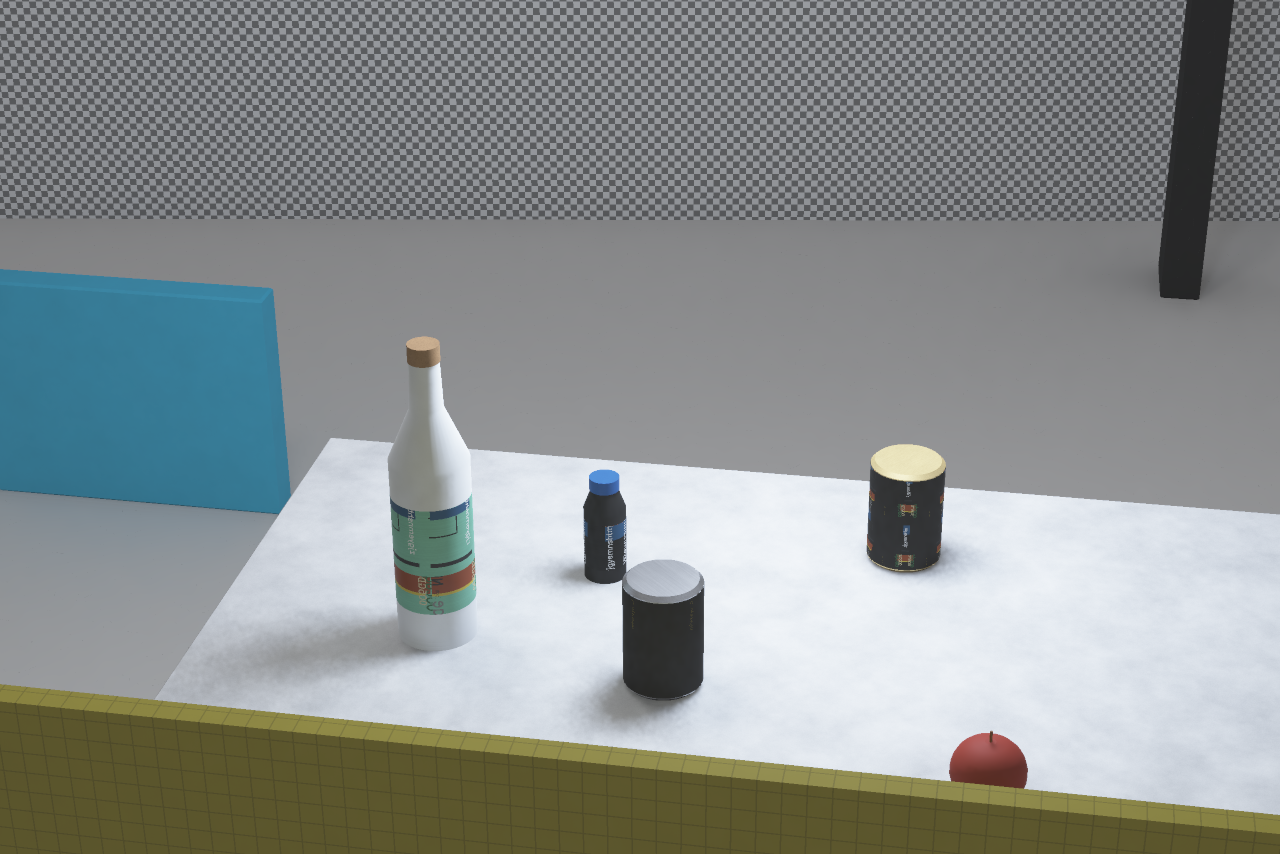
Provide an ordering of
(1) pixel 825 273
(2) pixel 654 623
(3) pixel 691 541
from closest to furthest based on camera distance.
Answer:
(2) pixel 654 623 → (3) pixel 691 541 → (1) pixel 825 273

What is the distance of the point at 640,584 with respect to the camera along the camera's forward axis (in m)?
1.997

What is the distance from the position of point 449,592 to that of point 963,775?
0.517m

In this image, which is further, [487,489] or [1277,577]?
[487,489]

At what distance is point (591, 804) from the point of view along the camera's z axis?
1462 mm

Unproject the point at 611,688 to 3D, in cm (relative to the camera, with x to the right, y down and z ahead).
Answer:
(-2.6, 23.9, 204.6)

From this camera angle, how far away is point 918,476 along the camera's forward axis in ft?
7.152

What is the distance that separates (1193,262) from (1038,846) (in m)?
3.198

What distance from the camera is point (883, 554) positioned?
7.300ft

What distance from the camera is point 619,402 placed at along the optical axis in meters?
4.075

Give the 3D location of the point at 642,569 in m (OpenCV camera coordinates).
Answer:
(0.002, 0.129, 2.021)

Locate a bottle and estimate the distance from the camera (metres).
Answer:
(432,514), 2.039 metres

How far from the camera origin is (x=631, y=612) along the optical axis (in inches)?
78.62

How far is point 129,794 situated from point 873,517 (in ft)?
3.011

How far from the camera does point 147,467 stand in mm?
3708

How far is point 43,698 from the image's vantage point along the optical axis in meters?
1.517

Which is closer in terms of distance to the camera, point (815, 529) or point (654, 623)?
point (654, 623)

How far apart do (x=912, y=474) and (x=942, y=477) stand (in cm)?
3.5
